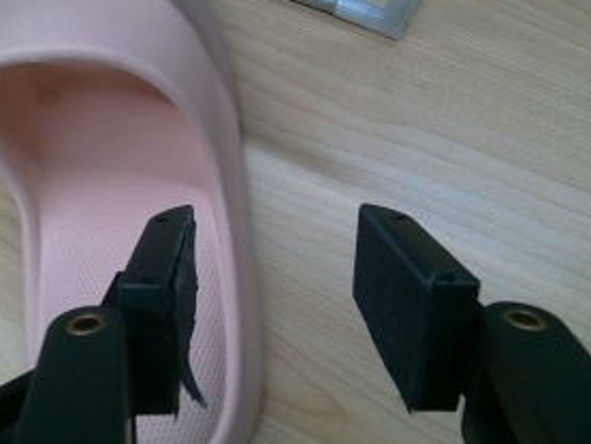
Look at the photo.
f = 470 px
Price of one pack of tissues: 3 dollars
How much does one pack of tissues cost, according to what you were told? 3 dollars
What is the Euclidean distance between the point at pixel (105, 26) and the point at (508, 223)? approximately 18.0 centimetres
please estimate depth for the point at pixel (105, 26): approximately 14.9 centimetres
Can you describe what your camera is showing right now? I see a slip-on slipper lying on a light wood-grain surface between and beside my dark gripper fingers, with part of a shiny metallic-looking object at the top edge.
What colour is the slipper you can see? The slipper is pale pink.
